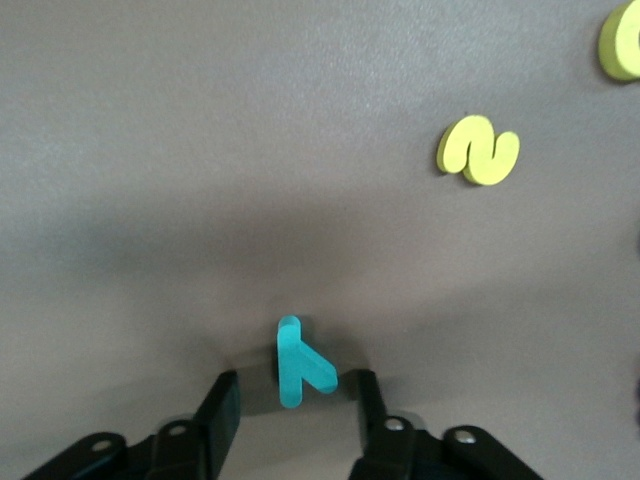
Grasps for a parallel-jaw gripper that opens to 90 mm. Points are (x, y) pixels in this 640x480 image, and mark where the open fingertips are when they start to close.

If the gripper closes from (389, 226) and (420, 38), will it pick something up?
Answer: No

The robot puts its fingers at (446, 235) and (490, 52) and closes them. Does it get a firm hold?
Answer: Yes

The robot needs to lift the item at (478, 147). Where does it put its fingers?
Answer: [[415, 182], [530, 114]]

